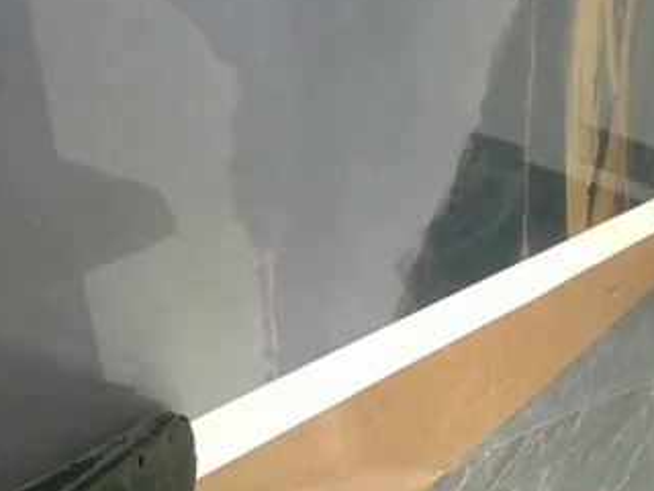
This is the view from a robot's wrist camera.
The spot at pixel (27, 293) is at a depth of 0.129 m.
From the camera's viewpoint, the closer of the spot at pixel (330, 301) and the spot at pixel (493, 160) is the spot at pixel (330, 301).
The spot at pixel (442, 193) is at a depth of 0.192 m.
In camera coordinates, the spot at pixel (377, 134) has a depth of 0.171 m.
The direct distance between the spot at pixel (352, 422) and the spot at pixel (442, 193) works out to 0.054 m.
